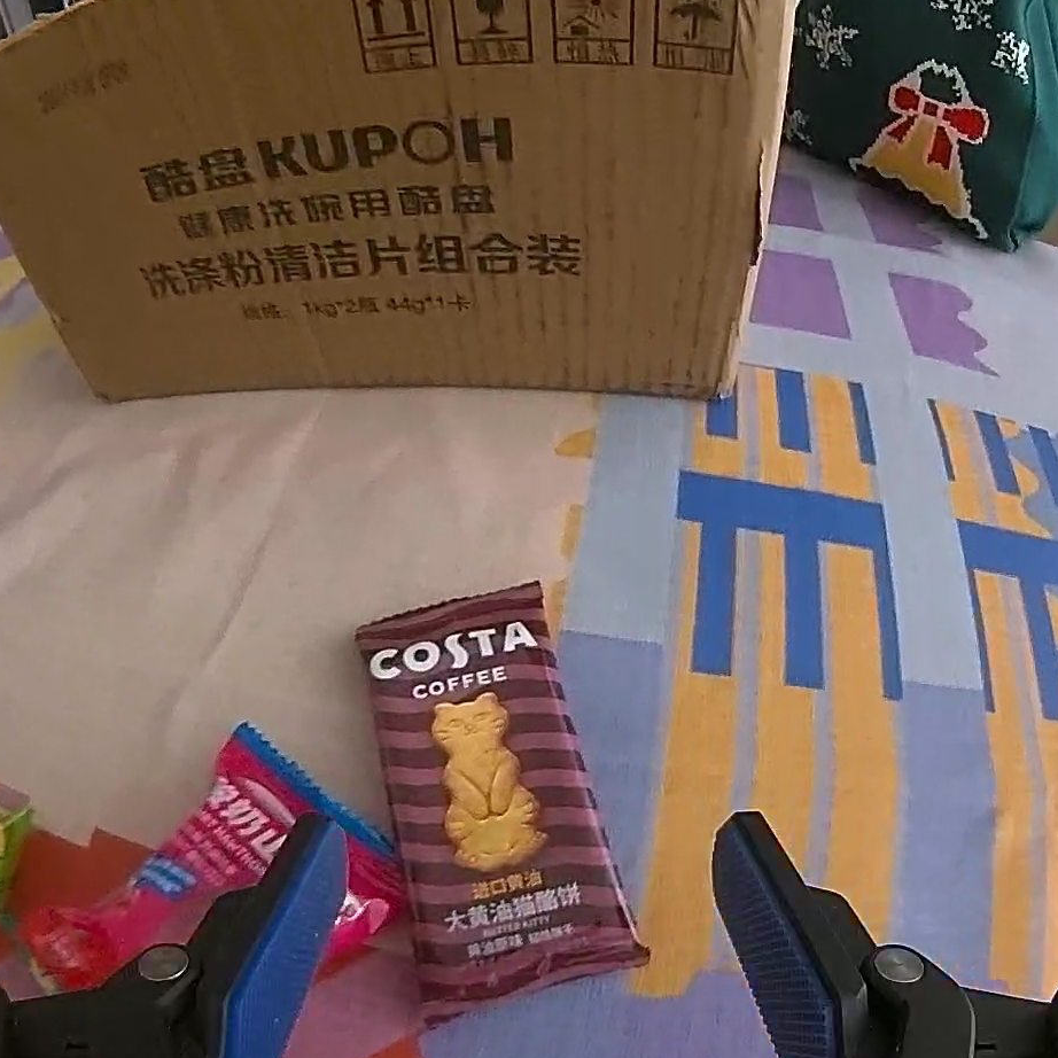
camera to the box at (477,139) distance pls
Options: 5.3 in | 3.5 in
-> 5.3 in
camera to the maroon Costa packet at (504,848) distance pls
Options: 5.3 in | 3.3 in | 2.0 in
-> 5.3 in
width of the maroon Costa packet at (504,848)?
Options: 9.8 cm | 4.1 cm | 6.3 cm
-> 4.1 cm
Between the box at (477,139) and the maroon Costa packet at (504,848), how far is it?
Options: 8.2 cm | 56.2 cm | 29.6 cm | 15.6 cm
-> 15.6 cm
